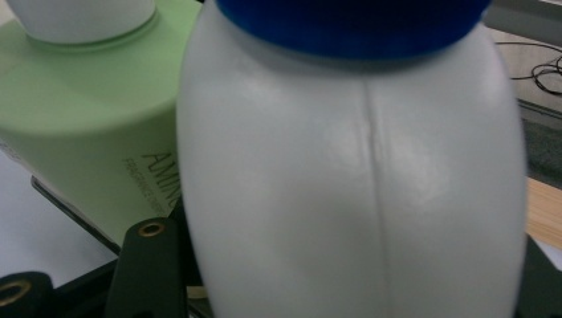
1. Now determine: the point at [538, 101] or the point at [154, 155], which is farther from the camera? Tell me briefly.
The point at [538, 101].
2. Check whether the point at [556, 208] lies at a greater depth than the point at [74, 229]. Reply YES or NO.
YES
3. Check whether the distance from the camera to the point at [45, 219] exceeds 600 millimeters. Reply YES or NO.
NO
